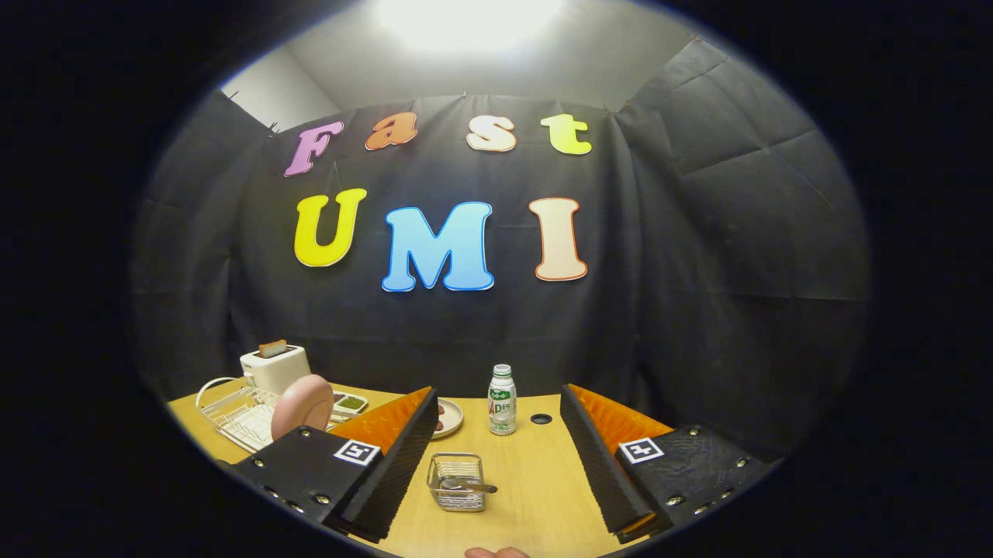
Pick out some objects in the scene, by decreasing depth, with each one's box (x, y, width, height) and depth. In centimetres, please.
- blue letter M: [382, 202, 112, 90]; 73.5 cm
- yellow letter U: [294, 188, 73, 79]; 68.8 cm
- white plate: [432, 398, 31, 41]; 54.1 cm
- white green bottle: [488, 364, 29, 72]; 46.7 cm

